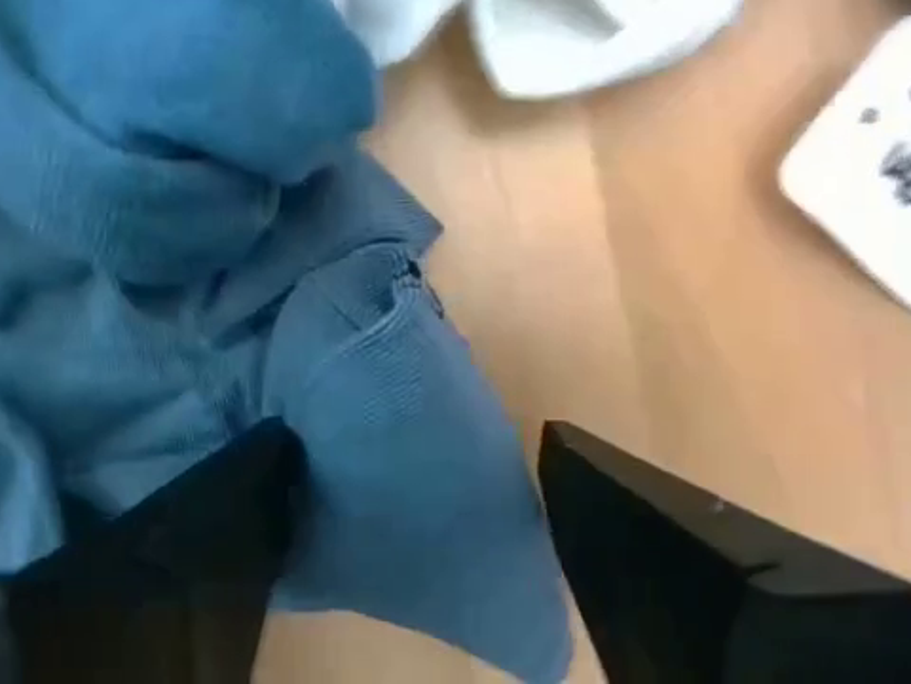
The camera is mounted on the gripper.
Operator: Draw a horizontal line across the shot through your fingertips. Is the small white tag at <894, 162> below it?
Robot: No.
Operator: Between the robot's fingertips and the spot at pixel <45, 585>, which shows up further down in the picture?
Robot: The spot at pixel <45, 585> is further down in the picture.
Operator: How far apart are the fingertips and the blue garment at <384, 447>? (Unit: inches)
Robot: About 0.7 inches from the blue garment at <384, 447>.
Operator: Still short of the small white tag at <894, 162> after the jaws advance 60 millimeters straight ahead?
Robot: no
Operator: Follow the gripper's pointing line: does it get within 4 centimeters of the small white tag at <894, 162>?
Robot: no
